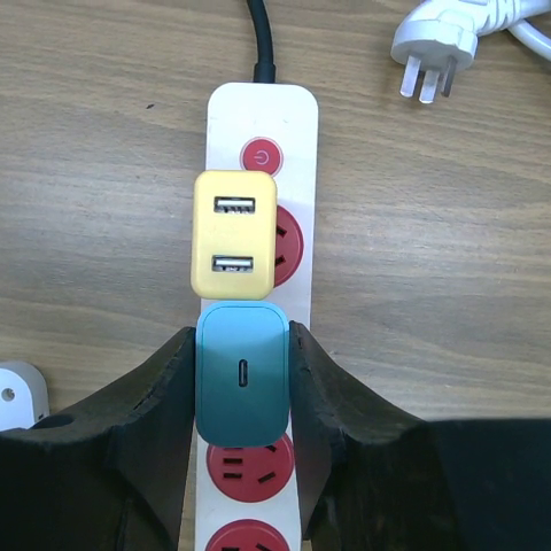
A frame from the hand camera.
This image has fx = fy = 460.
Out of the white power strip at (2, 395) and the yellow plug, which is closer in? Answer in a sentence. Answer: The white power strip at (2, 395) and the yellow plug differ in depth, and the closer of them is the yellow plug.
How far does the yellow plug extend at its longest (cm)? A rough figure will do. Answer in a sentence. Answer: At full length, the yellow plug measures close to 4 cm.
